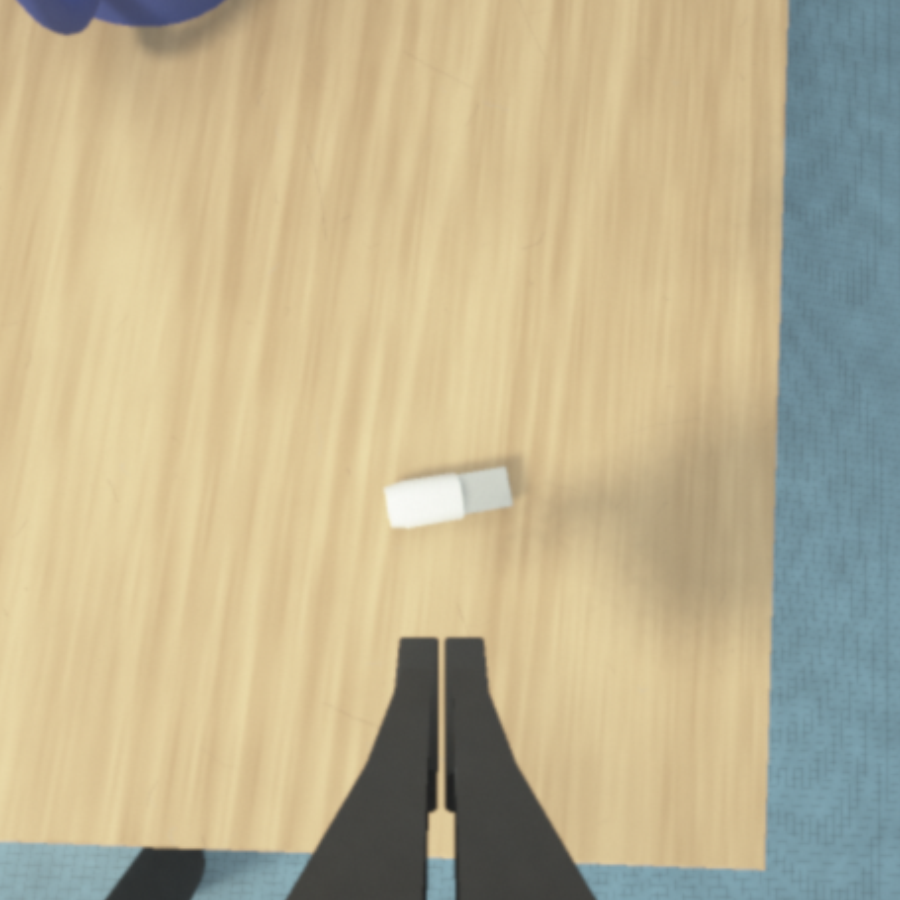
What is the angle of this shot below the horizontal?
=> About 77°
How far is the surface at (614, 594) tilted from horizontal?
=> About 0°
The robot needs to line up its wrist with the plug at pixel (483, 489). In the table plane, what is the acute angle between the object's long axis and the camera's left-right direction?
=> About 10°
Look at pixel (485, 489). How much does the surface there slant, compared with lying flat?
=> About 0°
